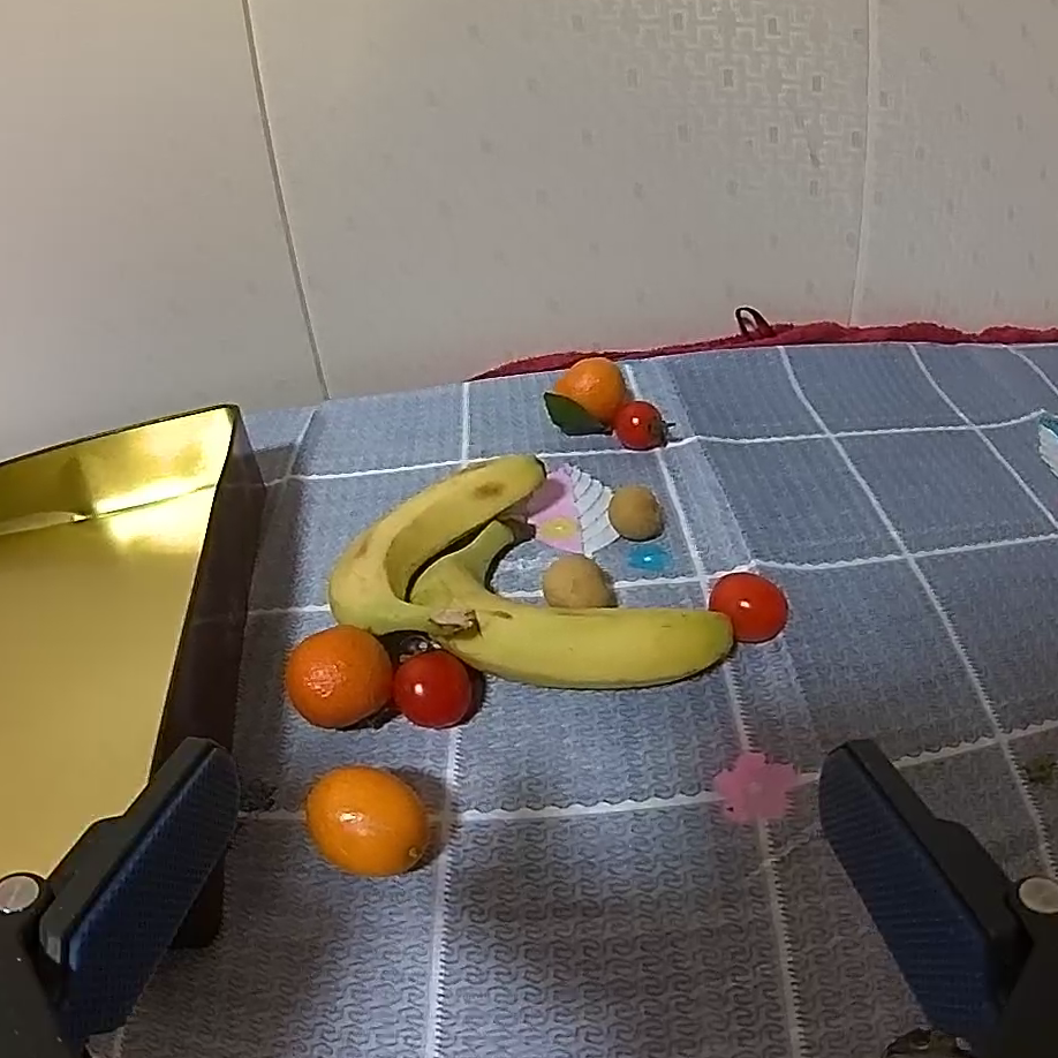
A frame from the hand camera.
**Panning a tight window horizontally from the red tomato located at [743, 598] toward the green leaf: is that a pan to the left or right?**
Left

**Listing them right to left as the camera sees them, which should I name first, the red tomato located at [743, 598] or the green leaf?**
The red tomato

**Using top-left origin pixel coordinates, which of the cherry tomato located at [436, 692] or the green leaf has the minimum vertical coordinate?**
The green leaf

**With y measured upward from the image's bottom edge, is the y of the red tomato located at [743, 598] less than the y of the green leaf?**
Yes

**After a pan to centre the cloth located at [1050, 582] that goes twice as far as needed, on which side of centre does the cloth located at [1050, 582] end up, right or left?**
Left

**If a function returns true when its first argument is nearer the camera, does `check(the red tomato located at [743, 598], the green leaf)` return true?**
Yes

